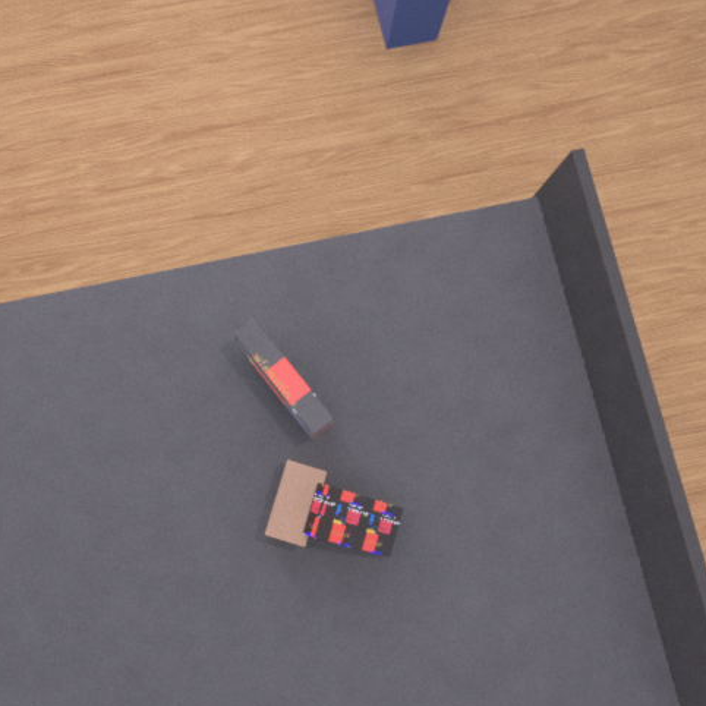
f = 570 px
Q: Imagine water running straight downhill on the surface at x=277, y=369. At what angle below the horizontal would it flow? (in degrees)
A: 1
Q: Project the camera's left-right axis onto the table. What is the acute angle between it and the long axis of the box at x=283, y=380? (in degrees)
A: 51
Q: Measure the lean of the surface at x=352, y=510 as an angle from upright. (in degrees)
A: 62
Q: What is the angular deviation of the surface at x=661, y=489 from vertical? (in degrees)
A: 1
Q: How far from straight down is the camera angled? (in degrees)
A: 14
